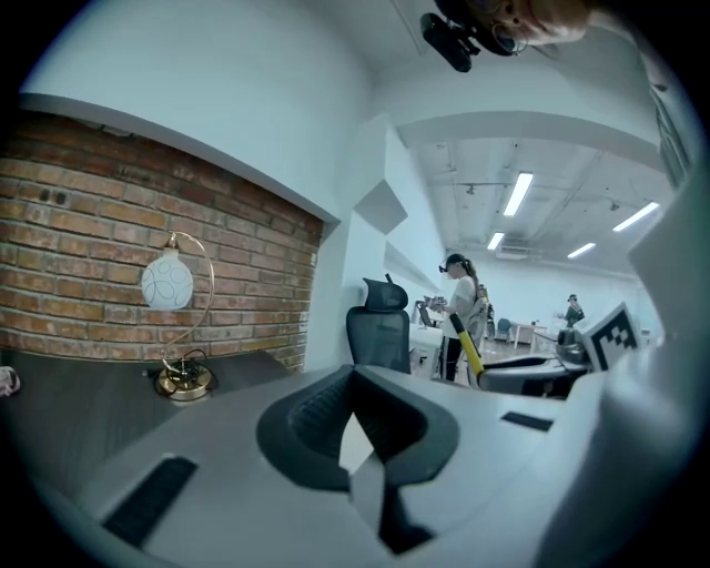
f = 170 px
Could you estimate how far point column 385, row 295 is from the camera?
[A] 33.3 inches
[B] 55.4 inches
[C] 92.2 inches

[A] 33.3 inches

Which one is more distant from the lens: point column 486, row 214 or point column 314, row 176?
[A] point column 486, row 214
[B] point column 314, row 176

[A] point column 486, row 214

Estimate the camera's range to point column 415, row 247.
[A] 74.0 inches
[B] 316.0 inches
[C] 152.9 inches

[A] 74.0 inches

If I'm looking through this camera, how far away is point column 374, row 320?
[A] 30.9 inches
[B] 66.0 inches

[A] 30.9 inches

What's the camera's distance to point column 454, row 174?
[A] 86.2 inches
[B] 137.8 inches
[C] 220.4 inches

[A] 86.2 inches

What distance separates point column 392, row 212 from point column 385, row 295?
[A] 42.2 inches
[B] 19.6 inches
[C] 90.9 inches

[B] 19.6 inches

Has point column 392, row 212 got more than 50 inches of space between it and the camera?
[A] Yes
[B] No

[B] No

